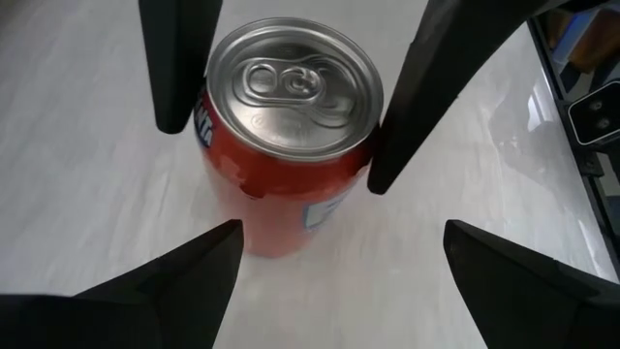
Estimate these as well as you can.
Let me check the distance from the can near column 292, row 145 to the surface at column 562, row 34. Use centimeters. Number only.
92.6
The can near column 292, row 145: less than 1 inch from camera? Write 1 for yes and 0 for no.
0
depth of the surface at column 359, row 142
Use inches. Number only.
3.5
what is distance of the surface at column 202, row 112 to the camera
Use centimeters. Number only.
8.8
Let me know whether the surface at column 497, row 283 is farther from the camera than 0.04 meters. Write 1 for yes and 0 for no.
1
